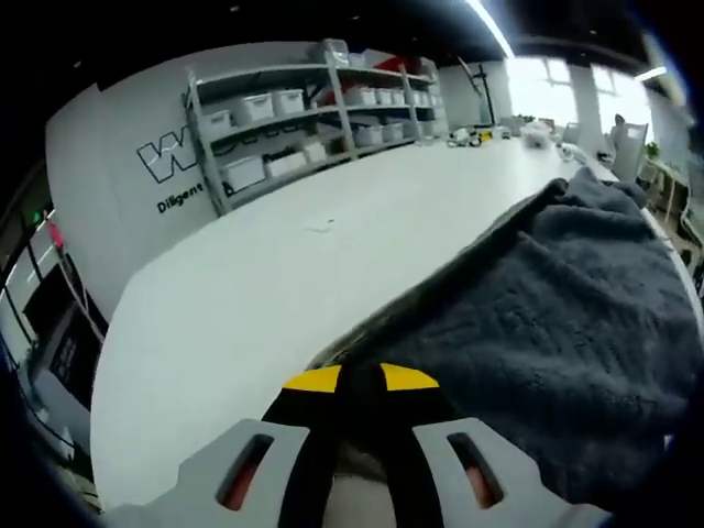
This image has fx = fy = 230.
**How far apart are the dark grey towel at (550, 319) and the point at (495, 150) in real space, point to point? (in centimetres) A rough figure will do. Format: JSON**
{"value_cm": 97}

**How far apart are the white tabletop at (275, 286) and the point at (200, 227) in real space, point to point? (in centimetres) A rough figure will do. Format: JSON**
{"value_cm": 235}

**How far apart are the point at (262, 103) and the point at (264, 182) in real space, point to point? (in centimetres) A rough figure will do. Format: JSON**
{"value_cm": 75}

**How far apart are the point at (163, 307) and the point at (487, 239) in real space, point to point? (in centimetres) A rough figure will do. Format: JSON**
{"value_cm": 44}

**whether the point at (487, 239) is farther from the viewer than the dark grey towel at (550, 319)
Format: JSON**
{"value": true}

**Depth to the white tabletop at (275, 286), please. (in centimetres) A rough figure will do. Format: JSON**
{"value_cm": 25}

